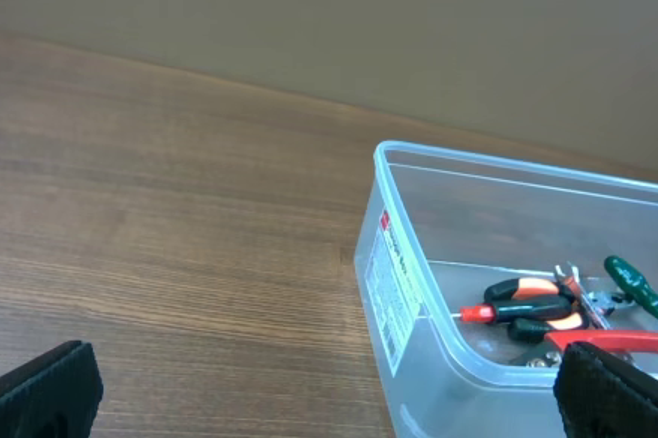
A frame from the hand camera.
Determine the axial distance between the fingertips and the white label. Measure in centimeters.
15.4 cm
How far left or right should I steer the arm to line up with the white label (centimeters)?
Right by 3.4 cm
